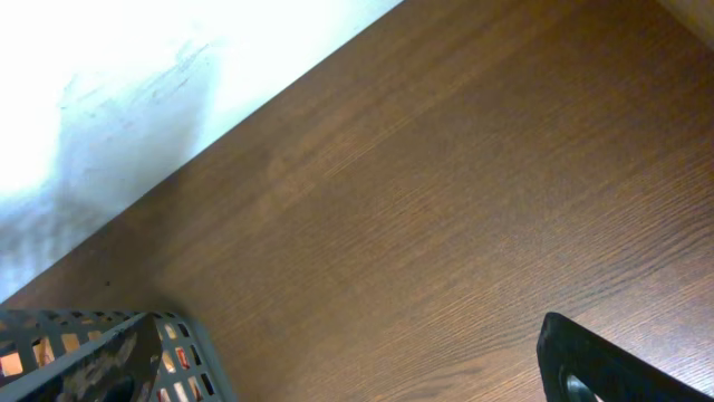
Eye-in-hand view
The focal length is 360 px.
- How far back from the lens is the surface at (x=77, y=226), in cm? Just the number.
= 51.3
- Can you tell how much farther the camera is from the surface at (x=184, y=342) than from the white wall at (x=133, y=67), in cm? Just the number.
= 8.6
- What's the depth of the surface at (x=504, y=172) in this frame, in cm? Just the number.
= 40.2
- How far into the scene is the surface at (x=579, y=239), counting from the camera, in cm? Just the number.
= 37.1
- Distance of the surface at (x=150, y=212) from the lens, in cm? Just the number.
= 52.7
